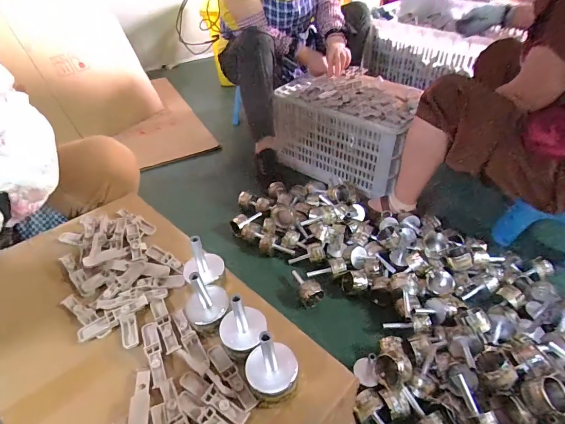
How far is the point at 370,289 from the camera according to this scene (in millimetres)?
952

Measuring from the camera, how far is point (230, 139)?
2.343 m

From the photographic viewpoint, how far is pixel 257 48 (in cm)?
124.9

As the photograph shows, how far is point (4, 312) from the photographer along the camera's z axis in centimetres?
54.1

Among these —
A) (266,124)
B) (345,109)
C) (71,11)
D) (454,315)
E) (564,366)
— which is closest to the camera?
(564,366)

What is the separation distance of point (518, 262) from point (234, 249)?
0.814 metres

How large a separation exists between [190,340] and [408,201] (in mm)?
897

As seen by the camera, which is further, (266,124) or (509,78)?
(266,124)

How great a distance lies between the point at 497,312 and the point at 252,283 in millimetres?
596

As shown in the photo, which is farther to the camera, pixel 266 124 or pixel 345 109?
pixel 266 124

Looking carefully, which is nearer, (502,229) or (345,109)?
(502,229)

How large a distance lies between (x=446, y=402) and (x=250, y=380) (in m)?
0.485

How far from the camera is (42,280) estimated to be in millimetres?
595

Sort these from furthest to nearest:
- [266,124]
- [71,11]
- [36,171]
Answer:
[71,11] → [266,124] → [36,171]

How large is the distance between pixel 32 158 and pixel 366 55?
5.513ft

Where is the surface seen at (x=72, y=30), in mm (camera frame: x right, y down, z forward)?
(-961, -832, 1638)

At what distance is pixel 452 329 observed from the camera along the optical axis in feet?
2.681

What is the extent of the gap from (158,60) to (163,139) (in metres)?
1.098

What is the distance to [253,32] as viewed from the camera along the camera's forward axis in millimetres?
1241

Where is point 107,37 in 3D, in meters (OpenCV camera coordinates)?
(-0.850, -0.848, 1.739)

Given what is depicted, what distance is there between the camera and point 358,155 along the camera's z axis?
4.098 feet

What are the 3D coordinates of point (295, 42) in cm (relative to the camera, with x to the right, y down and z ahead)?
(5.0, -67.5, 143.0)

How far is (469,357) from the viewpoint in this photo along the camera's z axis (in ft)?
2.307
